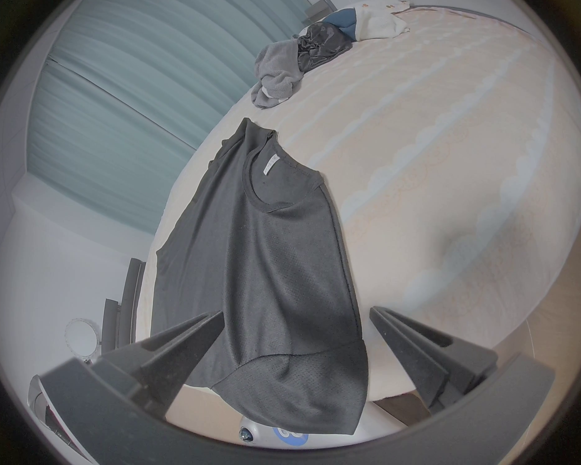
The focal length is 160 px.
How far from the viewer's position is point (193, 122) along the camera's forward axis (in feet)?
3.754

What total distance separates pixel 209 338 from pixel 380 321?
3.74 inches

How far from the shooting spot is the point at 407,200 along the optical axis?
0.094 meters

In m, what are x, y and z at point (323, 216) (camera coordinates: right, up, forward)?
(0.026, 0.013, 0.125)

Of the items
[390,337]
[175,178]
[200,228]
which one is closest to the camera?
[390,337]

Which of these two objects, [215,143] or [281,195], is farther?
[215,143]

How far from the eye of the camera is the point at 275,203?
169mm

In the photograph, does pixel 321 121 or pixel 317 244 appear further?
pixel 321 121

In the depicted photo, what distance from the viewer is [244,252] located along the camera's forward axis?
0.175m

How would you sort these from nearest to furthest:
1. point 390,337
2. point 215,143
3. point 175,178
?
point 390,337, point 215,143, point 175,178

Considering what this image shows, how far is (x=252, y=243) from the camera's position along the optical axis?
0.172 metres

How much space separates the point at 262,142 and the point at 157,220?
2498mm

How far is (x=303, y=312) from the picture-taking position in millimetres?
105

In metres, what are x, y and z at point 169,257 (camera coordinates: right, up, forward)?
(-0.349, -0.070, 0.392)

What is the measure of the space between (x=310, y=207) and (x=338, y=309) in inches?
3.28

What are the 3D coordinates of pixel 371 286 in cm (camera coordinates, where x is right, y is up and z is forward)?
(5.0, -3.4, 9.1)

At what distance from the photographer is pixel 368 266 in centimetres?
9.7

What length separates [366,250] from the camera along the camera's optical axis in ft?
0.332

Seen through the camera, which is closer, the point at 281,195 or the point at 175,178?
the point at 281,195

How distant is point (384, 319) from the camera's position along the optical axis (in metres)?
0.069

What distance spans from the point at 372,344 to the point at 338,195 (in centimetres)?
11.2

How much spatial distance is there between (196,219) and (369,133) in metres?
0.341

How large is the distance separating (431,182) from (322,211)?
0.084 metres
